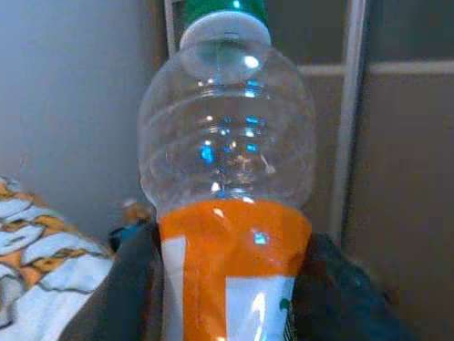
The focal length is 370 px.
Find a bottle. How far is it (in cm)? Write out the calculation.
Position in the image: (226, 123)
Edges: (158, 218), (303, 216)
Size in pixels = √((303 − 158)² + (218 − 216)²) = 145 px
True size ≈ 3.5 cm
Distance = focal length × true size ÷ size in pixels = 370 × 3.5 ÷ 145 = 8.9 cm
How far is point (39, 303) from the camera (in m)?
0.441
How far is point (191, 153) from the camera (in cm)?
9.0
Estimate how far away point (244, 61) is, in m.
0.091
